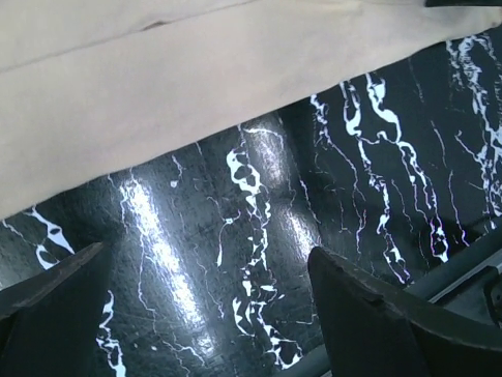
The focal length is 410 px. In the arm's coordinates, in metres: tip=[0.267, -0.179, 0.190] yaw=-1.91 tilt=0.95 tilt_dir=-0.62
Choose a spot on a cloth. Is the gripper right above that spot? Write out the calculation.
Cloth: pixel (46, 69)
Spot straight below the gripper: (129, 230)
Offset right in the image ≈ -0.063 m
Offset up in the image ≈ 0.116 m
Image right, in the arm's axes = (cos(yaw), sin(yaw)) = (cos(-1.91), sin(-1.91)) = (-0.333, -0.943)
Image up, in the arm's axes = (-sin(yaw), cos(yaw)) = (0.943, -0.333)
Move = offset right * image right + offset up * image up = -0.063 * (-0.333, -0.943) + 0.116 * (0.943, -0.333) = (0.130, 0.021) m
New position = tip + move = (0.267, -0.179) + (0.130, 0.021) = (0.397, -0.158) m
Distance to move = sqrt(0.130^2 + 0.021^2) = 0.132 m
Lined up (within 0.02 m)? 0.132 >= 0.02, so no
